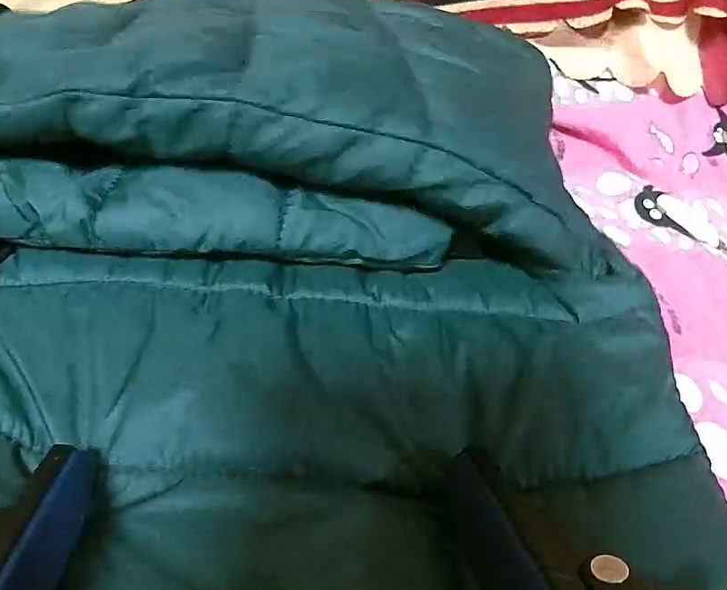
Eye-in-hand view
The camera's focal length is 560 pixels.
Query: I need to know if the spot at 360,188 is closer than 100 mm to the camera.
Result: No.
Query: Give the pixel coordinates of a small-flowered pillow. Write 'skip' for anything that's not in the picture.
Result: skip
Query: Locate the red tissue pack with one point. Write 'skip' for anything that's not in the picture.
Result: skip
Query: Give the pixel coordinates of a teal quilted puffer jacket. Write 'skip' for anything that's not in the picture.
Result: 219,321
